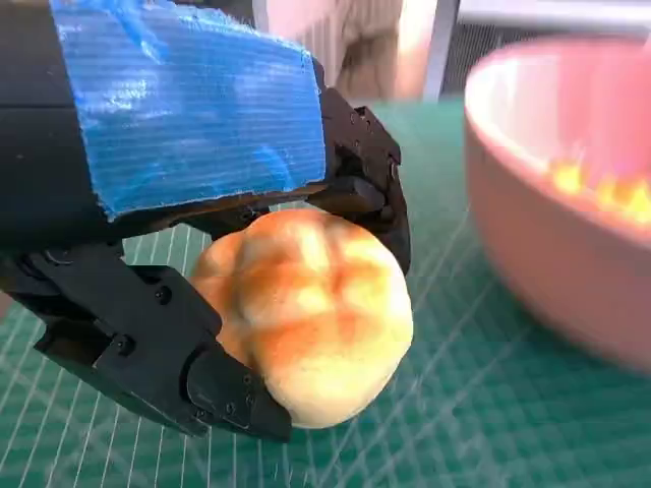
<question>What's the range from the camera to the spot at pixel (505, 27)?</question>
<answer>Approx. 872 mm.</answer>
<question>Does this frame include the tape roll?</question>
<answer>Nope.</answer>
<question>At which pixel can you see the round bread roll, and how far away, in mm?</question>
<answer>(304, 319), 107 mm</answer>
